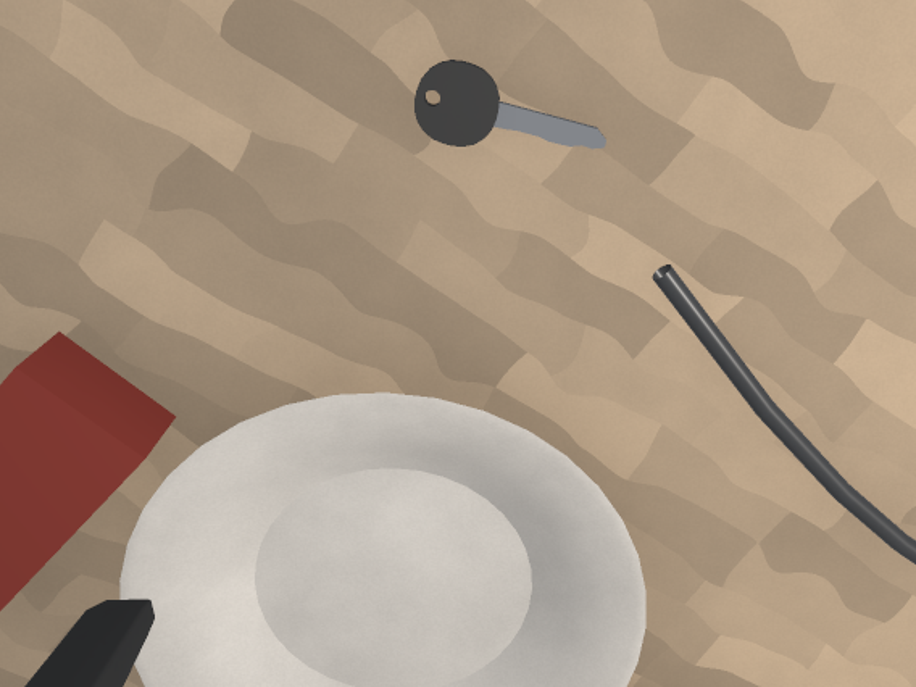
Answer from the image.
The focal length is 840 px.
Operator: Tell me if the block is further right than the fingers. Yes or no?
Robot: No
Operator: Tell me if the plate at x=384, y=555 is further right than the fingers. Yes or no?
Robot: No
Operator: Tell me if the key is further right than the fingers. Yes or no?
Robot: No
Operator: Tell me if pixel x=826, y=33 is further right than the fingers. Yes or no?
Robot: Yes
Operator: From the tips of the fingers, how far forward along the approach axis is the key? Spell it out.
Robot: Thirteen centimetres
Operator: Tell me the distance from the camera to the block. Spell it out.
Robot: Twenty-two centimetres
